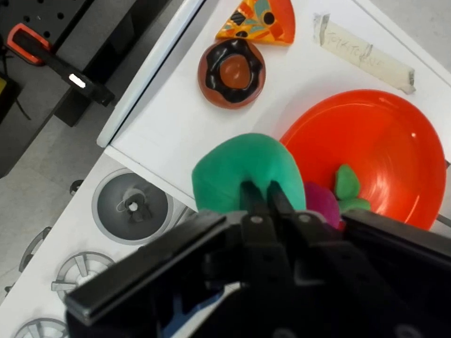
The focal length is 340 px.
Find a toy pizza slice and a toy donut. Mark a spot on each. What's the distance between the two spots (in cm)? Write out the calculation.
Toy pizza slice: at (262, 24), depth ~ 29.5 cm
Toy donut: at (233, 74), depth ~ 29.2 cm
Offset across the image ~ 5.1 cm
Depth offset = 29.5 - 29.2 = 0.3 cm
Total distance = sqrt(offset across the image**2 + depth offset**2) = sqrt(5.1**2 + 0.3**2) = 5.1 cm
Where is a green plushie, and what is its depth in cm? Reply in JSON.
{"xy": [248, 160], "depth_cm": 17.4}
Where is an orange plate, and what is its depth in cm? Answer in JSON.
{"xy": [396, 155], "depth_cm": 34.7}
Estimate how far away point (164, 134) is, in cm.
31.6
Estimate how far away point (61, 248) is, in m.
0.695
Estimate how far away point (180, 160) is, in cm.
32.2
